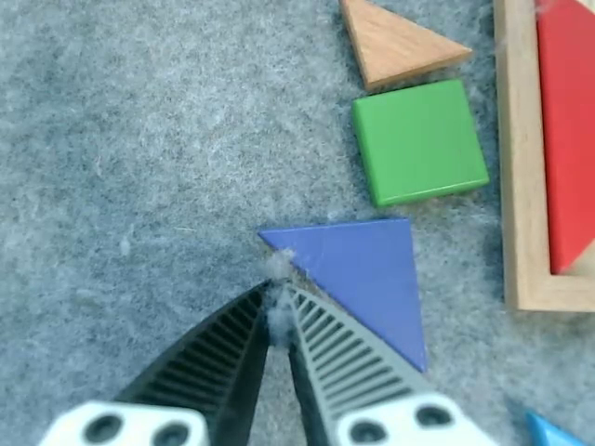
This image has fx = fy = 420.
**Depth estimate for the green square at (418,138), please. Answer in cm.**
13.0

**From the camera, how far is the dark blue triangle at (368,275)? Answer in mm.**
126

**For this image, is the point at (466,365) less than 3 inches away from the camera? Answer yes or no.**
No

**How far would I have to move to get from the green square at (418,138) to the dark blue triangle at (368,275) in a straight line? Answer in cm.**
4.5

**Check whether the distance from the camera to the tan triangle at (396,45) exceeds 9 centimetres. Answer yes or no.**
Yes

